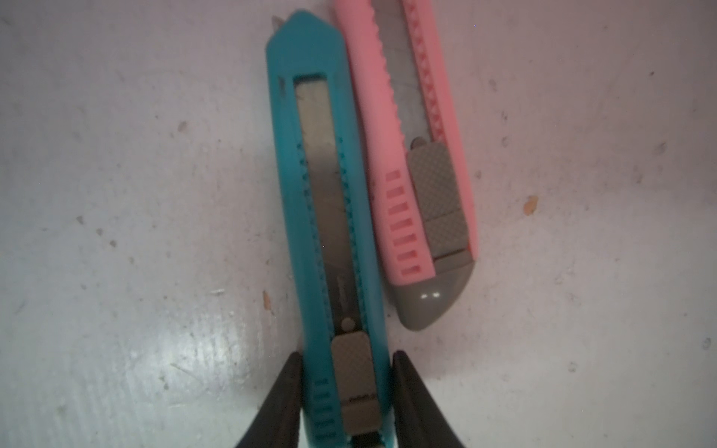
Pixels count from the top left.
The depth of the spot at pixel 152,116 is 7.9 centimeters.
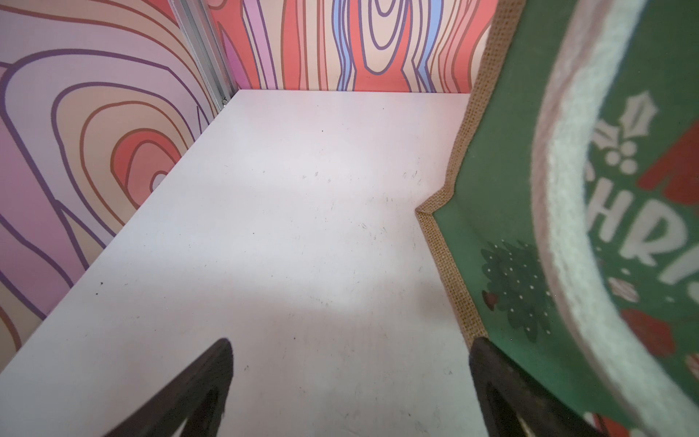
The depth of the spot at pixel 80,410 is 14.5 centimeters.
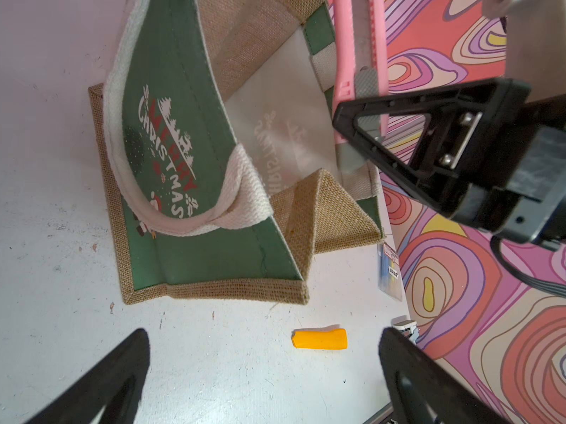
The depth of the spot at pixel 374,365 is 55.3 centimeters.
